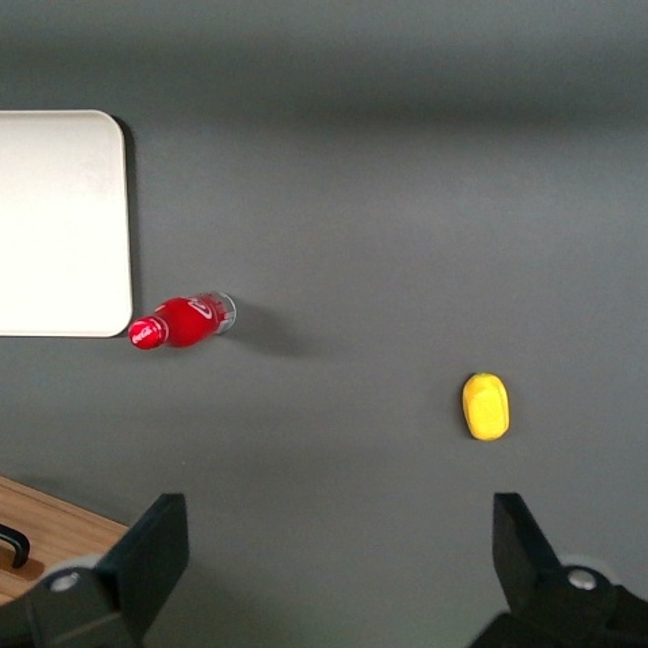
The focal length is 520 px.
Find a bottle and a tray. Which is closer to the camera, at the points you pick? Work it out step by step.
Bottle: at (184, 321), depth ≈ 49.9 cm
Tray: at (22, 224), depth ≈ 62.7 cm
Depths: 49.9 < 62.7
Answer: bottle
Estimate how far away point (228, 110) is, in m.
0.603
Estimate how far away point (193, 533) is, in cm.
66.9
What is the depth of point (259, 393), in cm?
64.3
